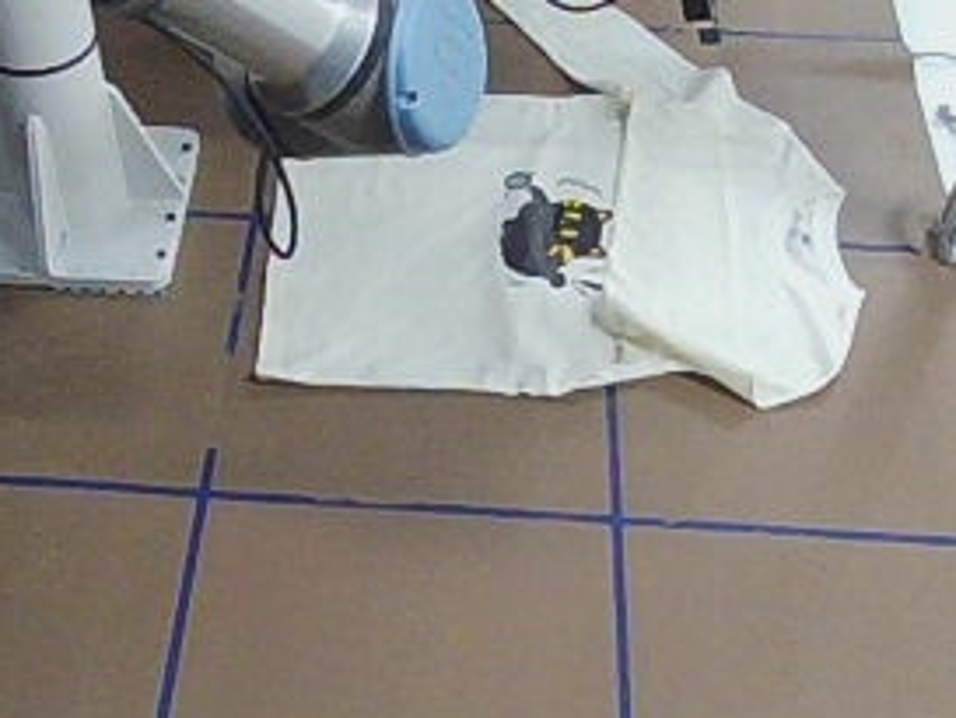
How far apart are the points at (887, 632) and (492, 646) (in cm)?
35.9
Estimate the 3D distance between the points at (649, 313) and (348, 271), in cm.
32.9
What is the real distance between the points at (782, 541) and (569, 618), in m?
0.227
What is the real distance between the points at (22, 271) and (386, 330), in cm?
40.4
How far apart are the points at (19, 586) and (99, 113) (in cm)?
51.6
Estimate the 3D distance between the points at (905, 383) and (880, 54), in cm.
56.4
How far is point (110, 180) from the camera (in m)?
1.423
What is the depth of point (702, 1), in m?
1.264
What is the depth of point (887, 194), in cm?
150.2
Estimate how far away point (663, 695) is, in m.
1.125
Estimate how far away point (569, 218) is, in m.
1.480
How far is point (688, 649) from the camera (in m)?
1.155
